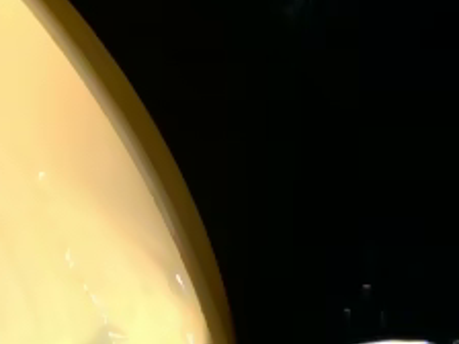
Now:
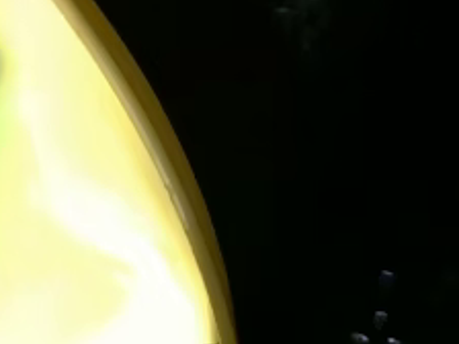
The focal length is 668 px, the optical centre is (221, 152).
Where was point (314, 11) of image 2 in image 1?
out of view
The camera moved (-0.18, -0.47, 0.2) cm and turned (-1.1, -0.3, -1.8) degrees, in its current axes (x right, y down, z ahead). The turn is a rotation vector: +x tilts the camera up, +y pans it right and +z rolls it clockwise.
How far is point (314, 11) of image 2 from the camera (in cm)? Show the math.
Same point in image 1: out of view, so can't triangulate
Depth by eye ≈ 8.3 cm
